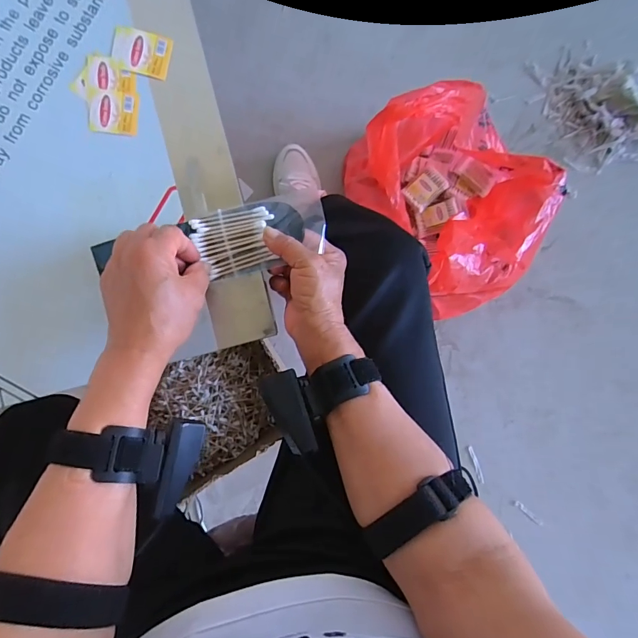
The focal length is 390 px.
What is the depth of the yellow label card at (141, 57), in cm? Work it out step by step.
Opposite edges: (112, 45), (170, 60)
Real span ≈ 5.6 cm
Span in pixels = √((170 − 112)² + (60 − 45)²) = 60 px
Distance = focal length × real span / span in pixels = 390 × 5.6 / 60 = 36.4 cm
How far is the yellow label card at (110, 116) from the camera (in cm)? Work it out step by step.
Opposite edges: (88, 113), (138, 113)
Real span ≈ 4.8 cm
Span in pixels = 138 − 88 = 50 px
Distance = focal length × real span / span in pixels = 390 × 4.8 / 50 = 37.4 cm
